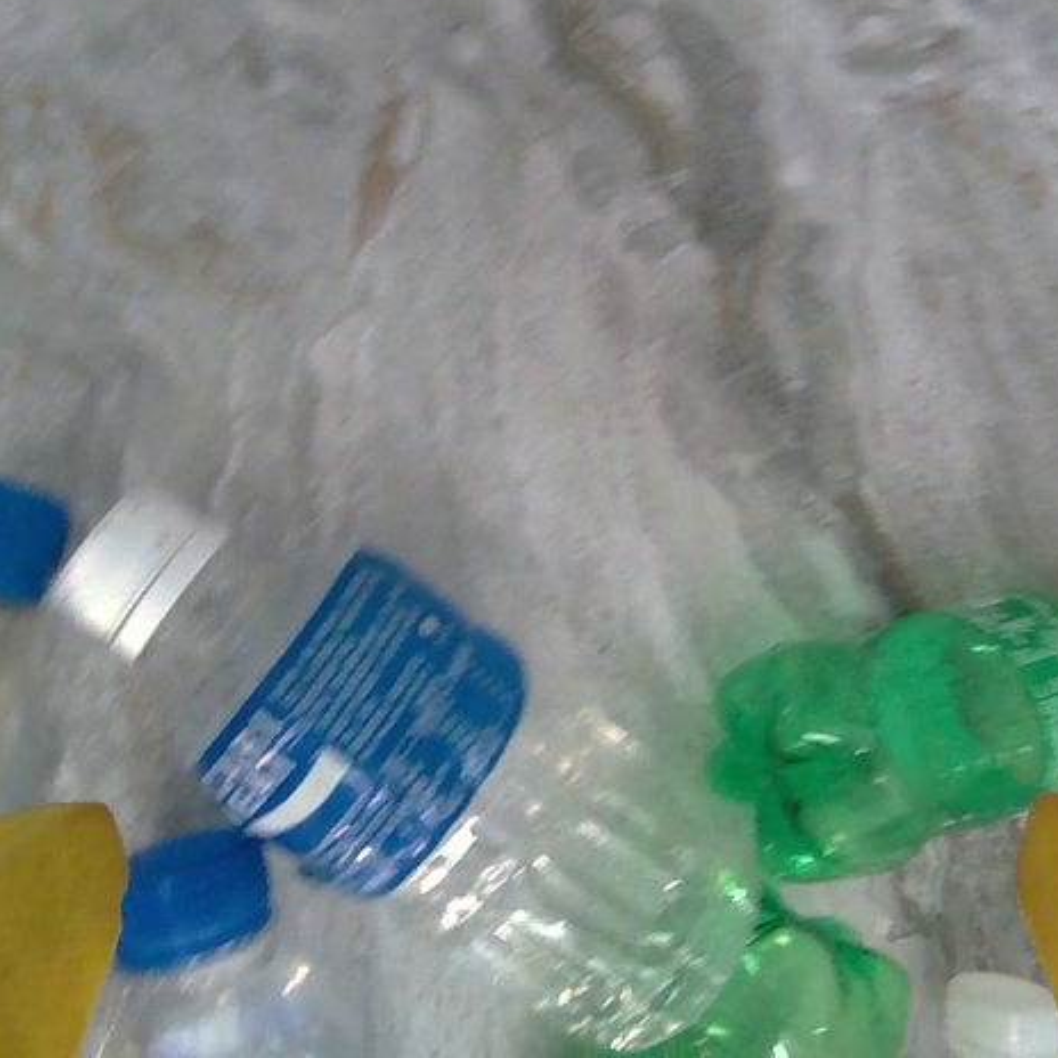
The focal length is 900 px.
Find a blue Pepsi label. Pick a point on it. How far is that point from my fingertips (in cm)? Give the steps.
Where the fingertips would meet: at (566, 848), depth ≈ 9.3 cm
Blue Pepsi label: at (384, 717), depth ≈ 16.9 cm
Ahead = object depth - fingertip depth = 16.9 - 9.3 = 7.6 cm
Right of the fingertips ≈ -3.3 cm
Down from the fingertips ≈ 0.4 cm
Distance = √(ahead² + right² + down²) = √(7.6² + (-3.3)² + 0.4²) = 8.3 cm
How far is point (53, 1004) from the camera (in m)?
0.083
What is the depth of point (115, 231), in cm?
22.0
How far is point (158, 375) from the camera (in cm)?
22.0
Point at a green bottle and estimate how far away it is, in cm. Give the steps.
Pixel: (924, 728)
Edge pixels: (931, 611), (979, 822)
Apparent size = √((979 - 931)² + (822 - 611)²) = 216 px
Physical size ≈ 5.7 cm
Distance from the camera = focal length · physical size / apparent size = 900 · 5.7 / 216 = 23.8 cm
